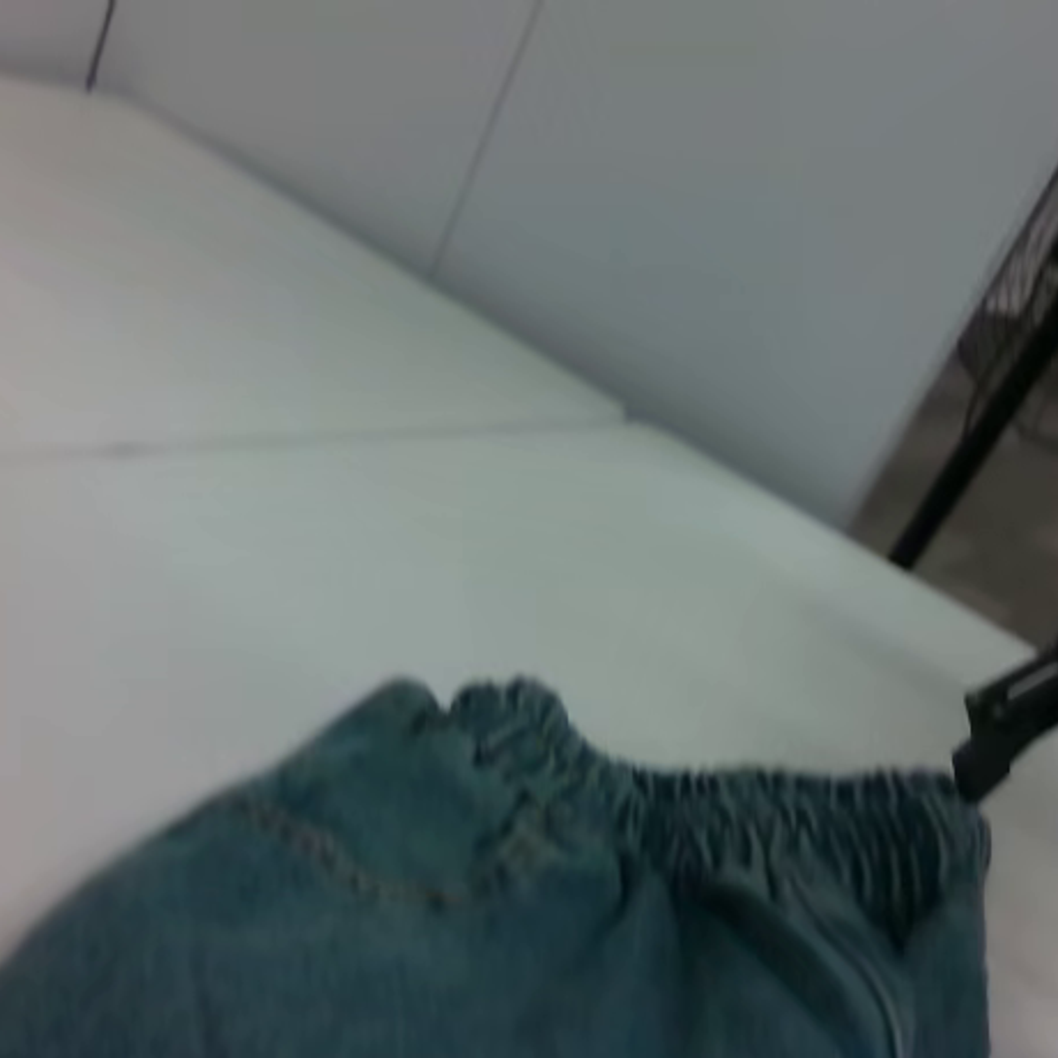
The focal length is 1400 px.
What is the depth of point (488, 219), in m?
1.072
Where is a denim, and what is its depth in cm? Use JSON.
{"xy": [454, 907], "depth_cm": 36.7}
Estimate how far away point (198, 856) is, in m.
0.373
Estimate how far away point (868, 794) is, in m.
0.479
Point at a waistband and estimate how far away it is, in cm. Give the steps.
Pixel: (893, 833)
Edges: (477, 757), (984, 869)
Size in pixels = √((984 - 477)² + (869 - 757)²) = 519 px
Actual size ≈ 16.8 cm
Distance from the camera = focal length × actual size / size in pixels = 1400 × 16.8 / 519 = 45.3 cm
